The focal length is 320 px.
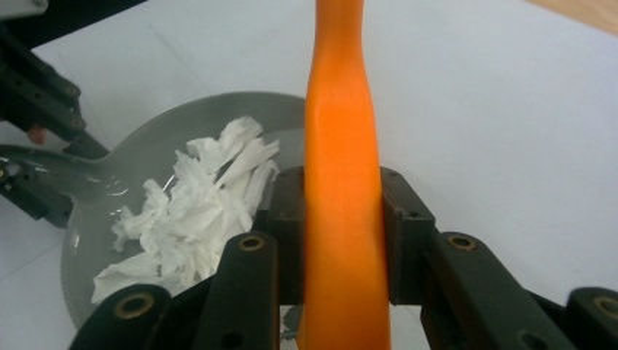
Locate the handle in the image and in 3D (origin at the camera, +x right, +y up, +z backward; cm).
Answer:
(343, 146), at (1.0, 0.8, -9.4)

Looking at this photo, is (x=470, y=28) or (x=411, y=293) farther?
(x=470, y=28)

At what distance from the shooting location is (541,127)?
0.768 ft

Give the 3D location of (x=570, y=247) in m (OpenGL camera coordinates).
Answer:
(0.156, -0.043, -0.187)

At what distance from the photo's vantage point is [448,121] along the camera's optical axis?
9.56 inches

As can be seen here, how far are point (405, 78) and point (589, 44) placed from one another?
166mm

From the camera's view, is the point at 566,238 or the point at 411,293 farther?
the point at 566,238

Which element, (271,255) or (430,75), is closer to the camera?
(271,255)

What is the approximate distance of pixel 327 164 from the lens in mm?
92

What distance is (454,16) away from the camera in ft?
1.014

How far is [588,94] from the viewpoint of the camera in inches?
9.75

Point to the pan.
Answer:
(133, 175)

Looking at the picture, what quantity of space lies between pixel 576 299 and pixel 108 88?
1.135 ft

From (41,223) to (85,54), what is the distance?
18.7 cm

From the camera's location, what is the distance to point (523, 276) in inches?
7.09

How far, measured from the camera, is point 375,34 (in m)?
0.303

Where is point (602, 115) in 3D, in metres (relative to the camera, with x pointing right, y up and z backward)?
(0.220, 0.044, -0.236)

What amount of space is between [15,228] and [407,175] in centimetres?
27.8

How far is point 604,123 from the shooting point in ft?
0.762
